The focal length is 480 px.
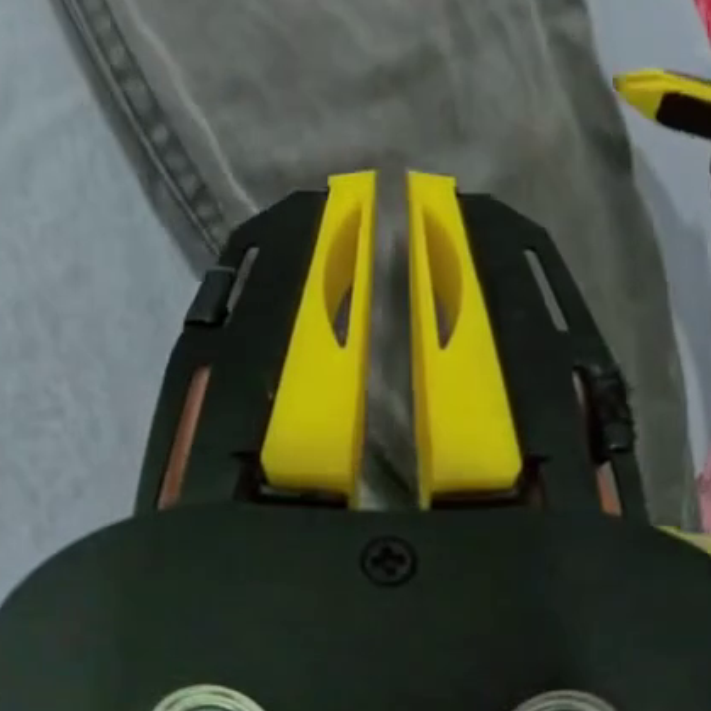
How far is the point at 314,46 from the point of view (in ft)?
0.67

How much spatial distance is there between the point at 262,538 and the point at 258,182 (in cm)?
17.8

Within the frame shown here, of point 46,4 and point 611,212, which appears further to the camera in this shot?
point 611,212

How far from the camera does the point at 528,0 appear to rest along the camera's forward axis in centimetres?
28.6

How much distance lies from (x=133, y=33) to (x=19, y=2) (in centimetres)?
6.7

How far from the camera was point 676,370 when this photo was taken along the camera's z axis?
0.52 metres

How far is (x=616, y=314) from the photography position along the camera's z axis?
404mm

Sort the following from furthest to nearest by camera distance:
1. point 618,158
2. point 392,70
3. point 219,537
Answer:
point 618,158 → point 392,70 → point 219,537

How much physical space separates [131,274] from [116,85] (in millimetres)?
83

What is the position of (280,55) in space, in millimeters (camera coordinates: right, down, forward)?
(-39, -140, 195)

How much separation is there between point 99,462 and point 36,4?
0.700ft

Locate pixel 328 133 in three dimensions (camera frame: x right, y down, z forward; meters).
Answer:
(-0.015, -0.110, 0.222)

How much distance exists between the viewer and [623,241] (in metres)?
0.39

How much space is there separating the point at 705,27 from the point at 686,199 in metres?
0.49

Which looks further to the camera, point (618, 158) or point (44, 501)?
point (618, 158)

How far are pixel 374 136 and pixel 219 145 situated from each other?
91 millimetres

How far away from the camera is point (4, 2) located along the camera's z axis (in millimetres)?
143

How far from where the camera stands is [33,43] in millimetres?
157

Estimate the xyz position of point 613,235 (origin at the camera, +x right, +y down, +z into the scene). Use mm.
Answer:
(231, -95, 380)

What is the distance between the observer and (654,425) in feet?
1.62

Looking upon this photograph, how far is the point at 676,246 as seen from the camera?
0.51 m

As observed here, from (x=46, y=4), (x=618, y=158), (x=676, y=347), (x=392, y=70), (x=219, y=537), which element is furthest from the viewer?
(x=676, y=347)

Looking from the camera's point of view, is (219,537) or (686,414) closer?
(219,537)
